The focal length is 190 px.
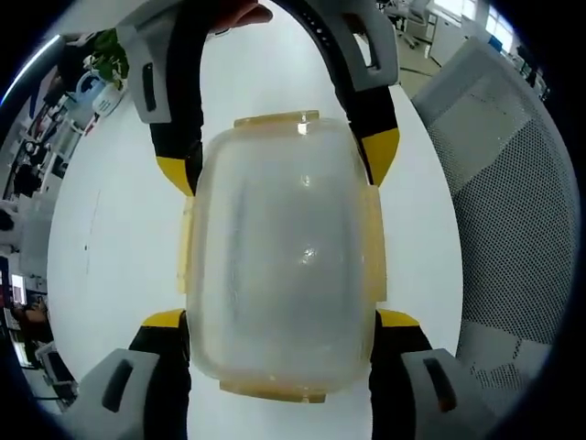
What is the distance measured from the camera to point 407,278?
0.144 metres

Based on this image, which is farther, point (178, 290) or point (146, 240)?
point (146, 240)

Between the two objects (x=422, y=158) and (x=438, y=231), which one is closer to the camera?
(x=438, y=231)

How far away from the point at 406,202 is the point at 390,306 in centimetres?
9.9

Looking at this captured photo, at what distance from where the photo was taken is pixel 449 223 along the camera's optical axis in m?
0.149

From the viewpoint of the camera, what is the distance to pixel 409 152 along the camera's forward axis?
0.579 feet

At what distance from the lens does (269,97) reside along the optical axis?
8.95 inches

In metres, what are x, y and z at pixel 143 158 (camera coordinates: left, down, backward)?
(0.240, -0.105, -0.242)

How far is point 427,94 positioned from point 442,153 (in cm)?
8.8

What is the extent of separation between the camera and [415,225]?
0.156 meters

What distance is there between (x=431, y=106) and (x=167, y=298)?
41.7 cm

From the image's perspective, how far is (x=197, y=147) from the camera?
0.095 m

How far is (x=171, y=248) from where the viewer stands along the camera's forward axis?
0.614ft

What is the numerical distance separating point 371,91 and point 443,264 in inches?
6.65

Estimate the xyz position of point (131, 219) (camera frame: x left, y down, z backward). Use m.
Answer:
(0.225, -0.003, -0.211)

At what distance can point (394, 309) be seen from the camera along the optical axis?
139 mm

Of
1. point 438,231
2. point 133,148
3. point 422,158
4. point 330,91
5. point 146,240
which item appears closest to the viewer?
point 438,231
